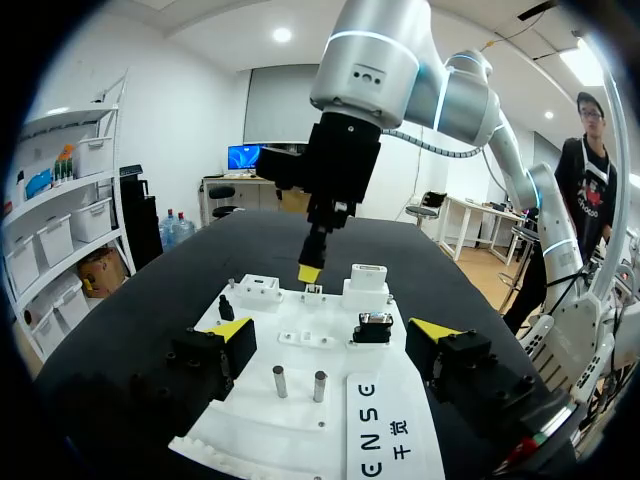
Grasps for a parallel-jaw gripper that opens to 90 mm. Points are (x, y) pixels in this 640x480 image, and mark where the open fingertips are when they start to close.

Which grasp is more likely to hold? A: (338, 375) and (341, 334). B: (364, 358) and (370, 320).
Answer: B

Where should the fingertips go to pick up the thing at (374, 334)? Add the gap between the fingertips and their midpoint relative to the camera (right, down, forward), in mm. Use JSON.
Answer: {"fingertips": [[336, 337], [402, 337]], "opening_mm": 74, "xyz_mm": [43, 100, 205]}

